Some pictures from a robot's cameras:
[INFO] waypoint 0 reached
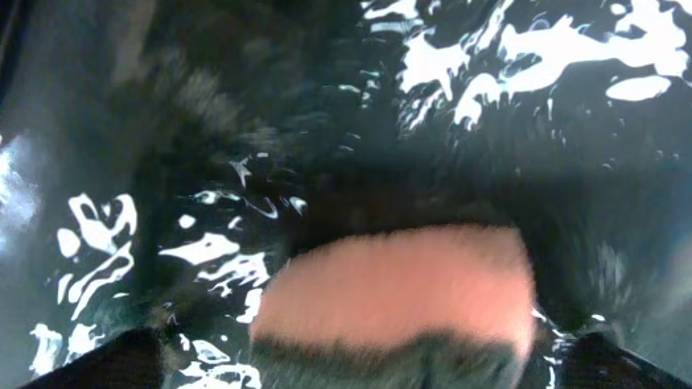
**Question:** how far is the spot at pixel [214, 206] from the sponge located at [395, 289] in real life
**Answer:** 3.7 cm.

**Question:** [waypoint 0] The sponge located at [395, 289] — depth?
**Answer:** 7.6 cm.

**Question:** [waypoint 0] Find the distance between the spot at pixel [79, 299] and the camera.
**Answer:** 9.2 cm.

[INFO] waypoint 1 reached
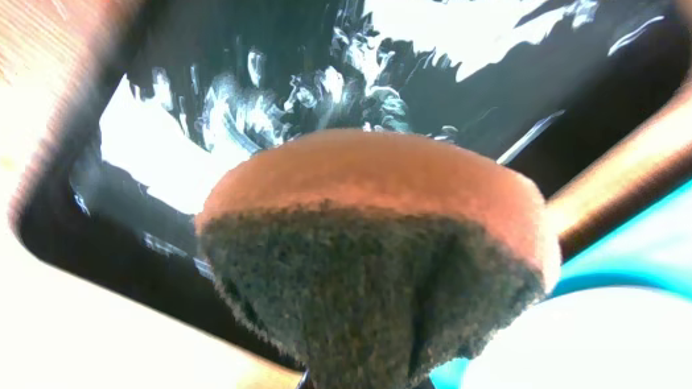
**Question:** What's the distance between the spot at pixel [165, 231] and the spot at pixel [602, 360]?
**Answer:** 32.8 cm.

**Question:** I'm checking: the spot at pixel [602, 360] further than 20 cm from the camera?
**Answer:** Yep.

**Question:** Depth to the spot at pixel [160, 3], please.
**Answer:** 18.6 cm.

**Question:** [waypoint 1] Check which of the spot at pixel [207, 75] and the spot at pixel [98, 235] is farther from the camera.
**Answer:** The spot at pixel [98, 235].

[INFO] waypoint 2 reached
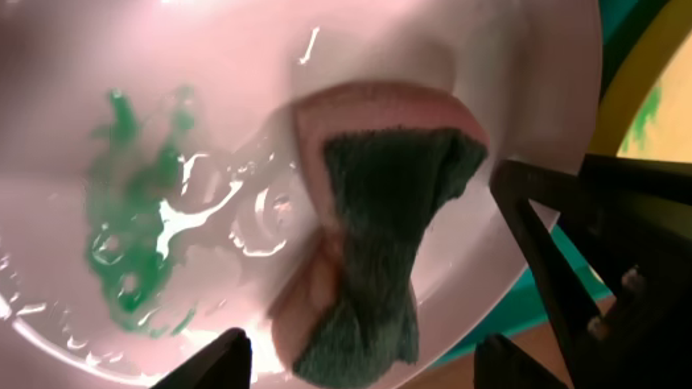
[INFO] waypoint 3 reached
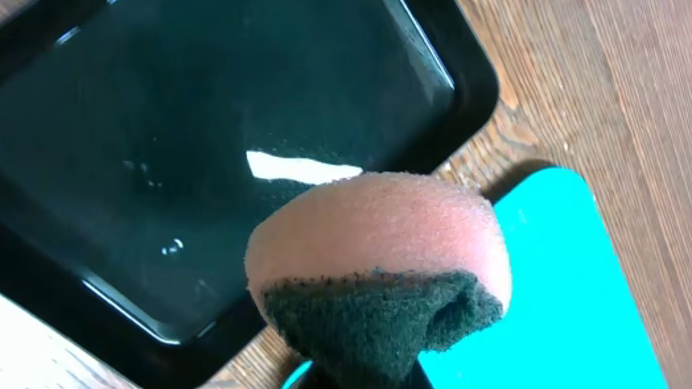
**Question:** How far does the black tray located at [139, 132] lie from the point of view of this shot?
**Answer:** 23.8 cm.

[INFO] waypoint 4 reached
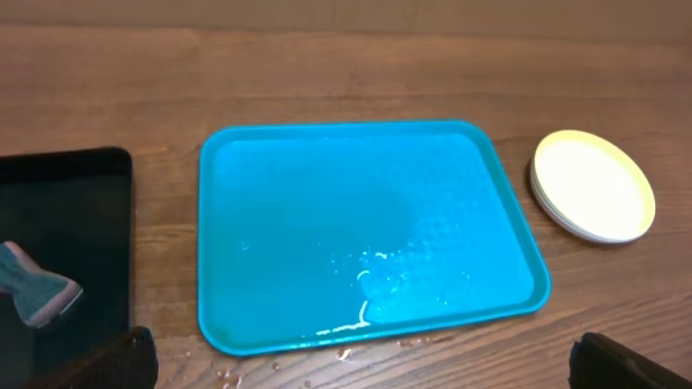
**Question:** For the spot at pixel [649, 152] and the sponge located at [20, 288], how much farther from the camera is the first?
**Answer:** 26.5 cm.

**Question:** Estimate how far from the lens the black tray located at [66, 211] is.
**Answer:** 50.2 cm.

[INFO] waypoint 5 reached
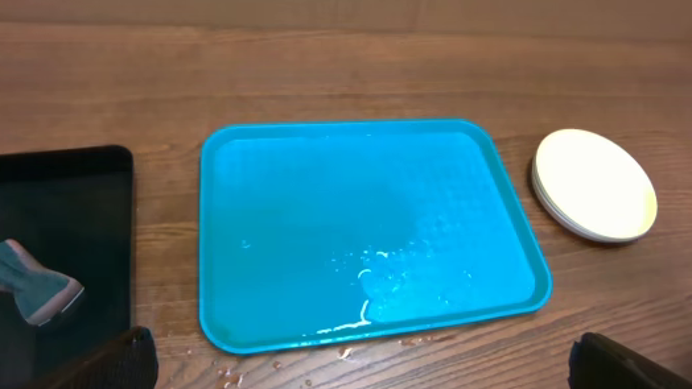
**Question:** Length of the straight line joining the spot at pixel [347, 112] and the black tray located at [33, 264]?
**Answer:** 42.6 cm.

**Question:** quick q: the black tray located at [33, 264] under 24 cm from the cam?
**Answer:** Nope.

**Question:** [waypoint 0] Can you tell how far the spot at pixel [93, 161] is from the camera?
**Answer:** 8.0 cm.

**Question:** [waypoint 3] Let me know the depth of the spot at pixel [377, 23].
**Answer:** 26.6 cm.

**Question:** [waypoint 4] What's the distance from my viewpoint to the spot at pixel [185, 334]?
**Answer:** 44.7 cm.

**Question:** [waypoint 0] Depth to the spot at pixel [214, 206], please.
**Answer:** 8.2 cm.

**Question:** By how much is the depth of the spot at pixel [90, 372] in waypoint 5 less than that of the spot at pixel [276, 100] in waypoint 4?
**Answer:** 57.2 cm.

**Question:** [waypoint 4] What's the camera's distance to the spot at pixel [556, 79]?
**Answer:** 76.5 cm.

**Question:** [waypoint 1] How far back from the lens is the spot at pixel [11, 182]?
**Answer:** 23.4 cm.

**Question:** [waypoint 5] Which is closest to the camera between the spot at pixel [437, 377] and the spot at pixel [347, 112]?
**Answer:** The spot at pixel [437, 377].

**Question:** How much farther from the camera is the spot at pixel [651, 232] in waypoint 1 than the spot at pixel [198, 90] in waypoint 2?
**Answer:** 15.4 cm.

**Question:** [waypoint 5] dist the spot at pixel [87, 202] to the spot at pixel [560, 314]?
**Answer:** 57.8 cm.

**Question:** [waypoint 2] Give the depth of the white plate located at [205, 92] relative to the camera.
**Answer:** 10.0 cm.

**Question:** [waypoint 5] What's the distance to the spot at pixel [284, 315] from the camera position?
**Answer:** 46.4 cm.

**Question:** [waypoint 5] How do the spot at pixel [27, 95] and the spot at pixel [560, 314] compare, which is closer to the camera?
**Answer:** The spot at pixel [560, 314].

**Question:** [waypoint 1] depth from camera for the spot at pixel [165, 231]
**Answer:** 25.2 cm.

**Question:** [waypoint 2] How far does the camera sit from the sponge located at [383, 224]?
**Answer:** 10.6 cm.

